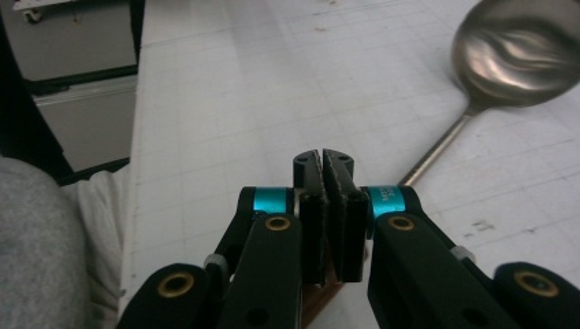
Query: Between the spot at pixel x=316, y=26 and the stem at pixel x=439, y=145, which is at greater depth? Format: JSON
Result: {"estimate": "spot at pixel x=316, y=26"}
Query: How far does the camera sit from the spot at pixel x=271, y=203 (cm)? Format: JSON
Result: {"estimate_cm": 8.1}
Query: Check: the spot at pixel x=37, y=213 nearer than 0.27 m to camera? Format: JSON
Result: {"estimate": true}
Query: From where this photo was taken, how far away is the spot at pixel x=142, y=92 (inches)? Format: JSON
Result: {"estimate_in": 8.1}
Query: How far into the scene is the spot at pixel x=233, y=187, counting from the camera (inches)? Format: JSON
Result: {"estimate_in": 6.1}
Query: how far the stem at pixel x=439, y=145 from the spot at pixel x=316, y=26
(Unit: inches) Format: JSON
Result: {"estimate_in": 5.8}
